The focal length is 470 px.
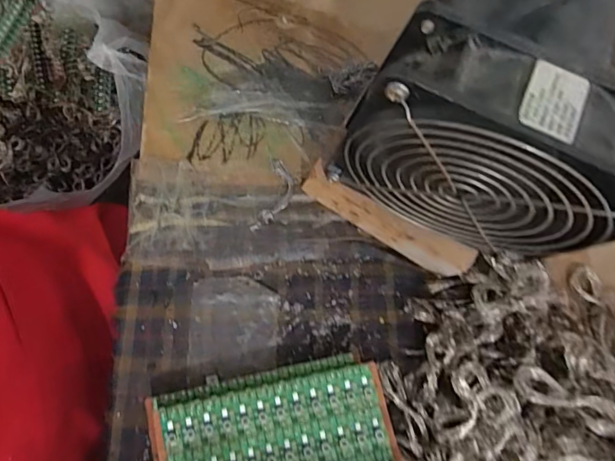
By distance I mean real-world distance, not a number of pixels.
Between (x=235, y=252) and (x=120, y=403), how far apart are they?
111 mm

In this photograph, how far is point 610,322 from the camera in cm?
35.0

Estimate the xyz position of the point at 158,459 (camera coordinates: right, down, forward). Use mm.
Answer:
(-81, 120, 260)

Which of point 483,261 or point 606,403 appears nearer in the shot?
point 606,403

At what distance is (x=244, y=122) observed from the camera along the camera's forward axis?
0.332 m

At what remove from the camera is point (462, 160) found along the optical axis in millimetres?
213

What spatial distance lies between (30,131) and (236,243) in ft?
1.251

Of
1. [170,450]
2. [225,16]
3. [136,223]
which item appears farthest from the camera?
[225,16]

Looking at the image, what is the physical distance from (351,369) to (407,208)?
9.7 centimetres

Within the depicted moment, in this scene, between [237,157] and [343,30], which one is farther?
[343,30]

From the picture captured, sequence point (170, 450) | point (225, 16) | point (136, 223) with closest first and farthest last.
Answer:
1. point (170, 450)
2. point (136, 223)
3. point (225, 16)

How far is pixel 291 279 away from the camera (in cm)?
31.4

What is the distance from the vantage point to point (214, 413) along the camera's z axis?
269 millimetres

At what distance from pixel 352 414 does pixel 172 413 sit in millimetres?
99

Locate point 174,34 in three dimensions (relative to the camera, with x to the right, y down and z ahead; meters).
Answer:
(-0.103, -0.151, 0.334)

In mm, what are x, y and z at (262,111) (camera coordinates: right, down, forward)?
(-34, -87, 335)

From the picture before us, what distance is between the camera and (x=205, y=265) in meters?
0.303

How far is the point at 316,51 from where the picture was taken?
0.356m

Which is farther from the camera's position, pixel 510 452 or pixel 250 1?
pixel 250 1

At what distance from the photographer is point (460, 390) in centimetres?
29.1

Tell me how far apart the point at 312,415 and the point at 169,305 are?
10.4 centimetres

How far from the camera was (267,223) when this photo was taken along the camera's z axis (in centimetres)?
31.7

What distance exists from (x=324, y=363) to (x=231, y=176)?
0.433 feet
